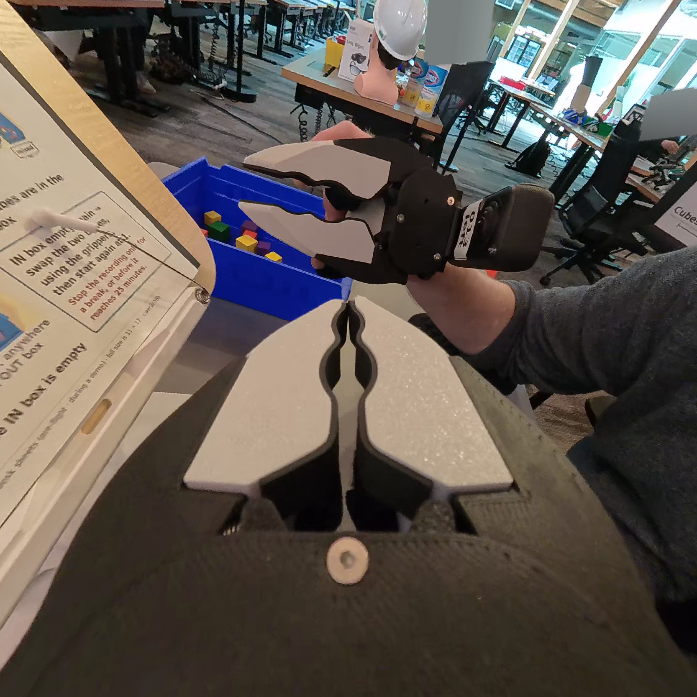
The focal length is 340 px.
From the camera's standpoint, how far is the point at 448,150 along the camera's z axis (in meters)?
4.119

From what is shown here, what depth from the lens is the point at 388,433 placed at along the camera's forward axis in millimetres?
74

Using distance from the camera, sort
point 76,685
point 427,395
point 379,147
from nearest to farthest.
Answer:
point 76,685 → point 427,395 → point 379,147

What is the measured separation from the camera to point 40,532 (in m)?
0.132

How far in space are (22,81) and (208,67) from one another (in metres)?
4.494

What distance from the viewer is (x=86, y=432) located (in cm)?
16.7

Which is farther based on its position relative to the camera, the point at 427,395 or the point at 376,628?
the point at 427,395

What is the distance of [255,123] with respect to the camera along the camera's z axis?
119.96 inches

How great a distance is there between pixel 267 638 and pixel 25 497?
0.158 m

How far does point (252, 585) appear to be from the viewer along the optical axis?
4.9 cm

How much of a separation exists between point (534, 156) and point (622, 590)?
18.239 ft

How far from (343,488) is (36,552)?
264 mm

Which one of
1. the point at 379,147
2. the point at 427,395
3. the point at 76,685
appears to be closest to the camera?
the point at 76,685

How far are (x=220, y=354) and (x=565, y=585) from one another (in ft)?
1.371

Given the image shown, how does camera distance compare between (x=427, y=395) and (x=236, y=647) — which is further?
(x=427, y=395)

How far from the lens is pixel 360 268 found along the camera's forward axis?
0.762 feet

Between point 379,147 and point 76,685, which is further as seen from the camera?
point 379,147

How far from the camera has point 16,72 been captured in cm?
17.8

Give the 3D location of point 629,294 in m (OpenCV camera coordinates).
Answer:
(0.281, -0.056, 0.333)

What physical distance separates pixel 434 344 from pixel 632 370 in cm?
35.2

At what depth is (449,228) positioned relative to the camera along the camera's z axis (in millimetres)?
242

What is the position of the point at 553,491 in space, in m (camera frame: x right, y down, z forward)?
(0.038, 0.026, 0.063)

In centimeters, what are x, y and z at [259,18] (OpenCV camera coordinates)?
(-119.9, -452.4, 431.5)
